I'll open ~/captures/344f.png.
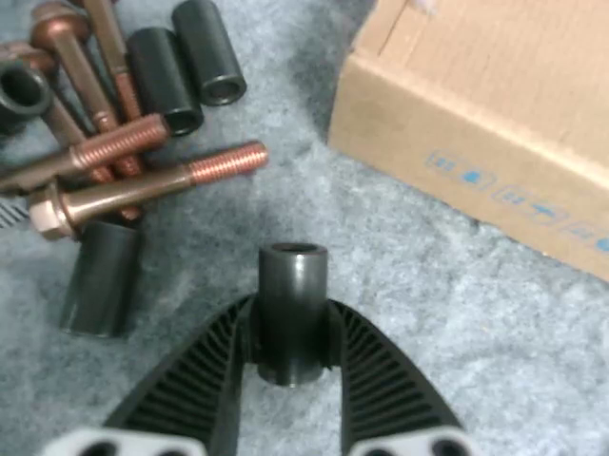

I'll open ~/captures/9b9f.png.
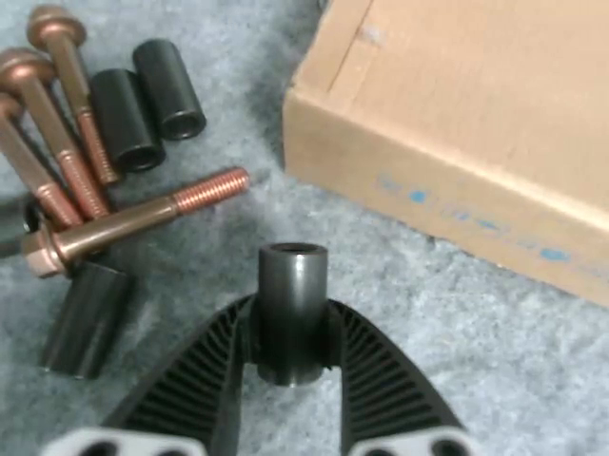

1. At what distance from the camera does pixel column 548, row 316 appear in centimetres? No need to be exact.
15 centimetres
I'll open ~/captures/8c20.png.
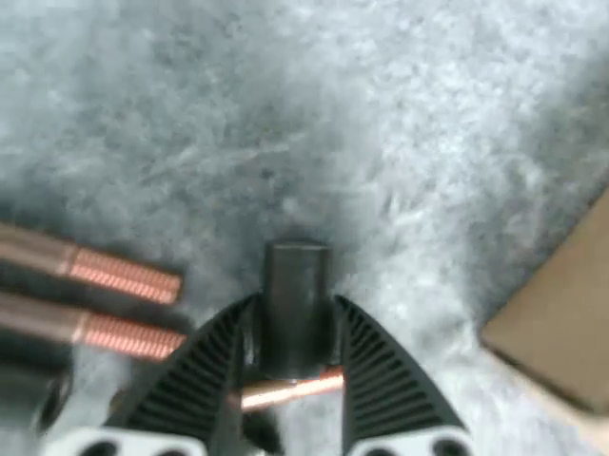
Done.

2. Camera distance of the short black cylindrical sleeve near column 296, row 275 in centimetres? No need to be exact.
11 centimetres
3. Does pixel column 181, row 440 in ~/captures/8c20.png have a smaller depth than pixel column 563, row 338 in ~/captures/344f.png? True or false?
True
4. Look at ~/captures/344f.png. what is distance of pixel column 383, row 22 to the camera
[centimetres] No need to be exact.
11 centimetres
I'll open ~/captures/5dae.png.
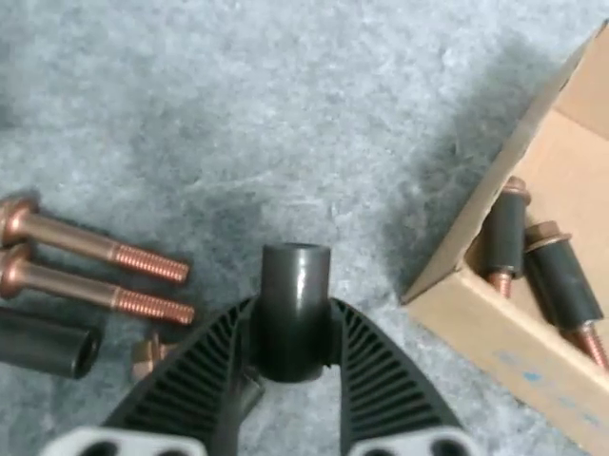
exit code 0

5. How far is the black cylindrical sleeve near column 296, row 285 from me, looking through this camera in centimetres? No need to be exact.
12 centimetres
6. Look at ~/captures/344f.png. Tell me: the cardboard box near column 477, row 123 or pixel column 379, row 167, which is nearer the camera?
The cardboard box near column 477, row 123
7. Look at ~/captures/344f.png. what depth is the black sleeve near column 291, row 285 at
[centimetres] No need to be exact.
11 centimetres
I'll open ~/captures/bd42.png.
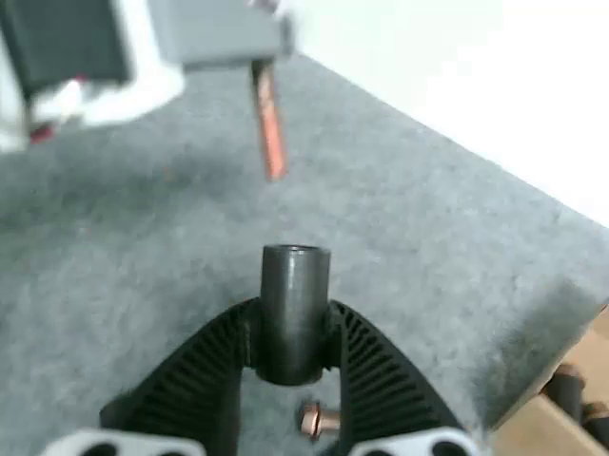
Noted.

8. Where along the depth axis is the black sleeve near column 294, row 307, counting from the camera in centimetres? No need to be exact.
11 centimetres
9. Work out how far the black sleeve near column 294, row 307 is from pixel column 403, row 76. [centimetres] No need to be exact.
42 centimetres
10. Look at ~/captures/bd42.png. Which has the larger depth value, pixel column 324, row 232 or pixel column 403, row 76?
Pixel column 403, row 76
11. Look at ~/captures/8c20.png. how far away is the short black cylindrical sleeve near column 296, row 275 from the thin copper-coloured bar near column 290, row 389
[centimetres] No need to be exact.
4 centimetres
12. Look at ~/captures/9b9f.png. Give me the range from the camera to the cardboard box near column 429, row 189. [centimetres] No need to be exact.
12 centimetres
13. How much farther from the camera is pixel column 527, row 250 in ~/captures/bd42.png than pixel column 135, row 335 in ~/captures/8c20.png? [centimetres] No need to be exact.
23 centimetres
